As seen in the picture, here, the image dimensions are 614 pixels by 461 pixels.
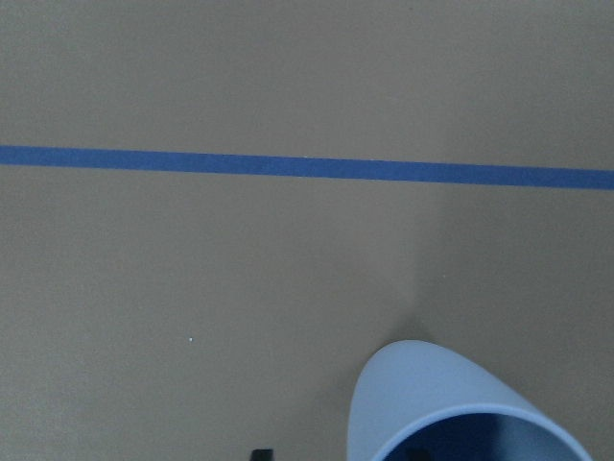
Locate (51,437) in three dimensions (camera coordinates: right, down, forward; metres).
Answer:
(-0.141, 0.112, 0.244)

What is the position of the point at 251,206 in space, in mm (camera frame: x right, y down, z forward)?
(-29, -14, 233)

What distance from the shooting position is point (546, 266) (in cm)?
23.3

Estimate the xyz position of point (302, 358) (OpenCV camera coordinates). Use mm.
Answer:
(-3, 67, 238)

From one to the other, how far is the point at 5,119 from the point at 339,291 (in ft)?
0.642

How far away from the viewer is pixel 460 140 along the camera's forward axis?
0.228m

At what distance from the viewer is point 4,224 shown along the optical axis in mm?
235

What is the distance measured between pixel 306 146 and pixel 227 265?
0.244ft

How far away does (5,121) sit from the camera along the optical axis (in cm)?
23.1

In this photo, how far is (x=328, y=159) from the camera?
0.230m

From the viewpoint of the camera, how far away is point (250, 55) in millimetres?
227

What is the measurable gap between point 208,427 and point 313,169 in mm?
150

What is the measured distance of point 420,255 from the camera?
0.765ft

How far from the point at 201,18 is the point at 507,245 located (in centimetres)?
19.5

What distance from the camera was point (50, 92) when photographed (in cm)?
23.0

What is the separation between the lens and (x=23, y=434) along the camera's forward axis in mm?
244

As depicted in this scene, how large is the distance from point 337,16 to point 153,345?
0.196 metres

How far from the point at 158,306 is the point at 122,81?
0.118 m
